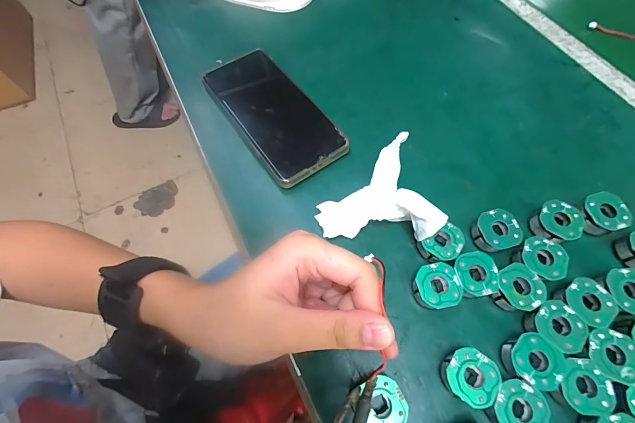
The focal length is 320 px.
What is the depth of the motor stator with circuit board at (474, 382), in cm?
20.7
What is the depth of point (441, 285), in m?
0.222
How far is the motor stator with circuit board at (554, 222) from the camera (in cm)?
25.2
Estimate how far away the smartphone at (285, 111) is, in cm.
31.3
